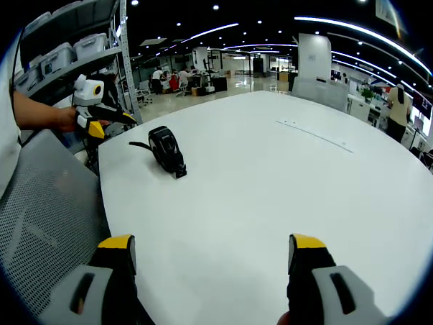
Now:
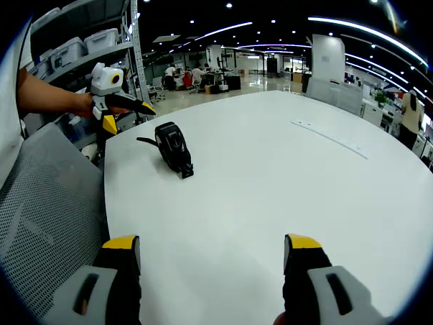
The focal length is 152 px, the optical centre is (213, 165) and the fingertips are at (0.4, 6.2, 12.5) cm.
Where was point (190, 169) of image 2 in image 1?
[183, 169]
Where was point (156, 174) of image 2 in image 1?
[150, 176]
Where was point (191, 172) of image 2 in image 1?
[184, 172]
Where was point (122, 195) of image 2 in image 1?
[118, 198]
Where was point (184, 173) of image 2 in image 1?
[177, 173]
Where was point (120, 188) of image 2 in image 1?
[117, 191]
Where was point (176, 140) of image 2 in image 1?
[169, 143]
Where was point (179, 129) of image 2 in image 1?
[171, 133]
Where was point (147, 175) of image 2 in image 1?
[142, 178]
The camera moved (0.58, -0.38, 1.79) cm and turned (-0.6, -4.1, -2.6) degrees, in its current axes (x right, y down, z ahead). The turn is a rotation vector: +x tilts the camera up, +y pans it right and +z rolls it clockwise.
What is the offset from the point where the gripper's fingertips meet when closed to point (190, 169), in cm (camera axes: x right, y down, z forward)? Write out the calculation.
Same point in image 1: (183, 169)
Lens distortion: small
Corrected for the turn = (183, 169) rotated by (0.6, 4.1, 2.6) degrees = (194, 166)
Disparity in x = 194 - 190 = 4 px, too small to triangulate
Estimated depth ≈ 27.5 cm
Right of the camera ≈ -4.3 cm
Down from the camera ≈ 0.6 cm
Offset = (right, down, depth) - fingertips = (-4.3, 0.6, 27.5) - (0.4, 6.2, 12.5) = (-4.7, -5.6, 15.0) cm
Is that point where the fingertips would close? no
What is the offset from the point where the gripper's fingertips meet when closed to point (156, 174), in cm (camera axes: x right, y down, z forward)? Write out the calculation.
Same point in image 1: (150, 176)
Lens distortion: small
Corrected for the turn = (150, 176) rotated by (0.6, 4.1, 2.6) degrees = (162, 172)
Disparity in x = 162 - 156 = 6 px, too small to triangulate
Estimated depth ≈ 29.1 cm
Right of the camera ≈ -11.6 cm
Down from the camera ≈ 1.7 cm
Offset = (right, down, depth) - fingertips = (-11.6, 1.7, 29.1) - (0.4, 6.2, 12.5) = (-12.0, -4.5, 16.6) cm
Is that point where the fingertips would close? no
